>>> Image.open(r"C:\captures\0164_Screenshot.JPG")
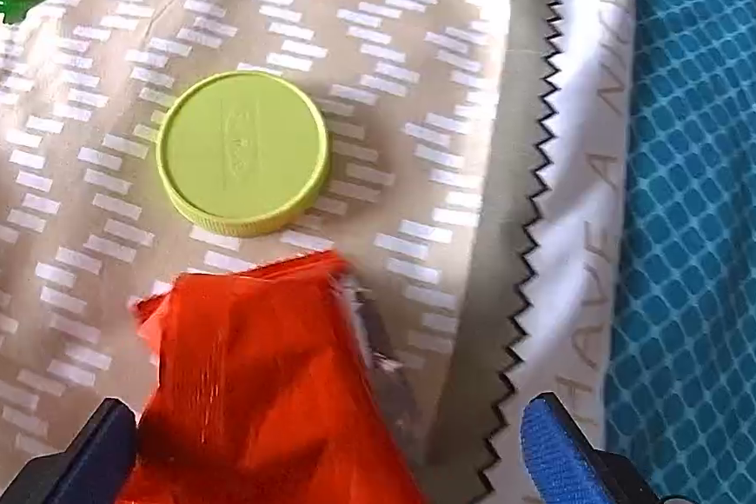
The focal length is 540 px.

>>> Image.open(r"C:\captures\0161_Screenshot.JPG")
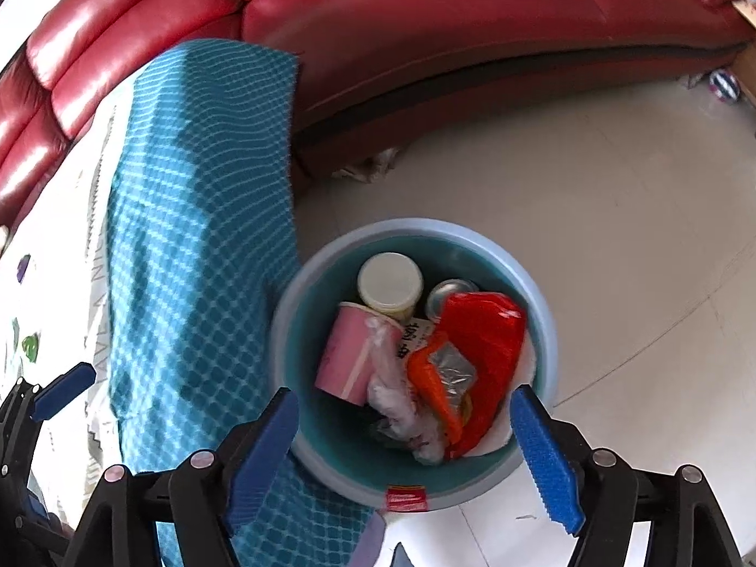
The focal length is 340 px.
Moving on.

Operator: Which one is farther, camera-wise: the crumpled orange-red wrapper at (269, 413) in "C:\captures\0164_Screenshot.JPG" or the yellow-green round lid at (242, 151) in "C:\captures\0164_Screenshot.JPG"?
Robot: the yellow-green round lid
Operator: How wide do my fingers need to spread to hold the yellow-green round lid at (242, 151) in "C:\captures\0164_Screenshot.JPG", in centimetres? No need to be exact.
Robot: 5 cm
